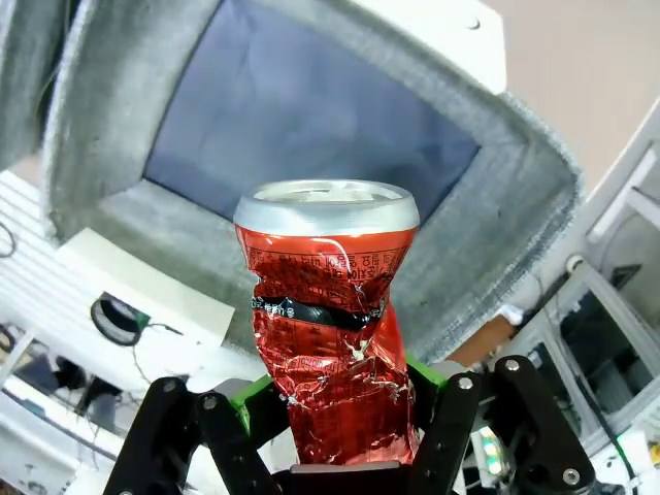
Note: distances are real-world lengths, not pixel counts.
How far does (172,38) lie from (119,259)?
0.15 m

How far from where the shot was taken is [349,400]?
0.10 m

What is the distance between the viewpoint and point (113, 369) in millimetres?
436

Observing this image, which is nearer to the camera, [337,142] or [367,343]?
[367,343]

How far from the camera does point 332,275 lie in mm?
101

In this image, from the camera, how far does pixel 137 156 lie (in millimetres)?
264

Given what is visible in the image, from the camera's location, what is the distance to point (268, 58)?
0.23 meters

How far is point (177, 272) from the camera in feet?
0.82

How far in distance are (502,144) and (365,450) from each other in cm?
22.1

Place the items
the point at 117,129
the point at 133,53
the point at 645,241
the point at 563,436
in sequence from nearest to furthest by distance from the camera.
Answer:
the point at 563,436 < the point at 133,53 < the point at 117,129 < the point at 645,241

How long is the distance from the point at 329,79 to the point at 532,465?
24.4 centimetres

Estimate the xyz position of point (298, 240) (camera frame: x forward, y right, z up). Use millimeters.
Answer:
(99, -10, 4)

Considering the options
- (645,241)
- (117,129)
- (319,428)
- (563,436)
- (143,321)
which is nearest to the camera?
(563,436)

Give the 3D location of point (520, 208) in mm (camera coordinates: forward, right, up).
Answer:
(222, 120, 30)

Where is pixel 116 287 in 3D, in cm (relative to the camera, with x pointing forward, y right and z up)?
(20.9, -13.9, -2.1)

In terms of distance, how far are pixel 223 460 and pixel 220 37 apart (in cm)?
25.4

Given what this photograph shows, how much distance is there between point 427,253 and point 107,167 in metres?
0.26

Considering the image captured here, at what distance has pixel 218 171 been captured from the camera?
27.7 centimetres

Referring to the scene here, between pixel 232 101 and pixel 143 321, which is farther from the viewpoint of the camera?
pixel 143 321

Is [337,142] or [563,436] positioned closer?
[563,436]

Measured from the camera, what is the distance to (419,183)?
0.27 m

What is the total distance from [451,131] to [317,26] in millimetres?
119

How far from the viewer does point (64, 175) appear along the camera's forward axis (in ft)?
0.65
